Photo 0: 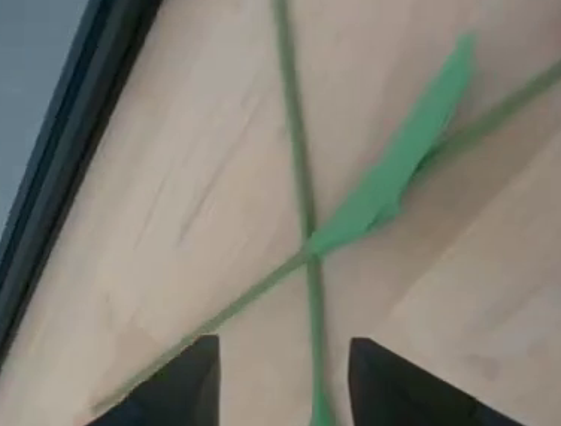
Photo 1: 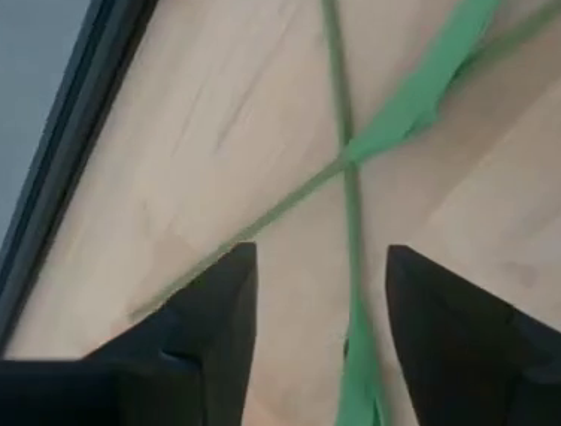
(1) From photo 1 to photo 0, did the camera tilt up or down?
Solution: up
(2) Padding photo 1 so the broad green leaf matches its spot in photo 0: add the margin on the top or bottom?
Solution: top
